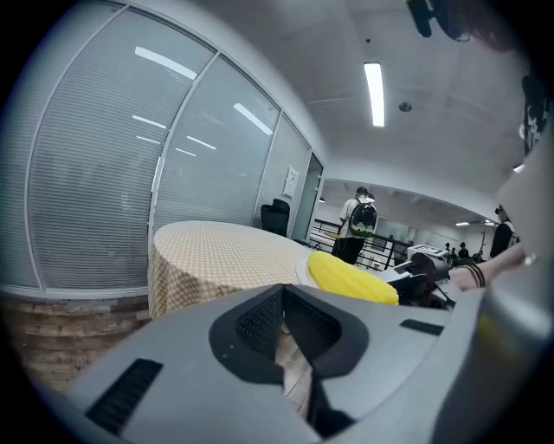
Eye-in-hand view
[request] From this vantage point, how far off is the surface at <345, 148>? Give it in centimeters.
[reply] I'd estimate 276.7 centimeters.
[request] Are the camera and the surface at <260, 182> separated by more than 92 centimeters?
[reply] yes
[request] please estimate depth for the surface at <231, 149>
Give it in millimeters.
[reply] The surface at <231, 149> sits about 1168 millimeters away.
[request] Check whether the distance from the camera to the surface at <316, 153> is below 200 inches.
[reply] yes
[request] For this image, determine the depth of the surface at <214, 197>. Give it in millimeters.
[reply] The surface at <214, 197> sits about 1173 millimeters away.
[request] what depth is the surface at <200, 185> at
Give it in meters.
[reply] Approximately 1.039 meters.
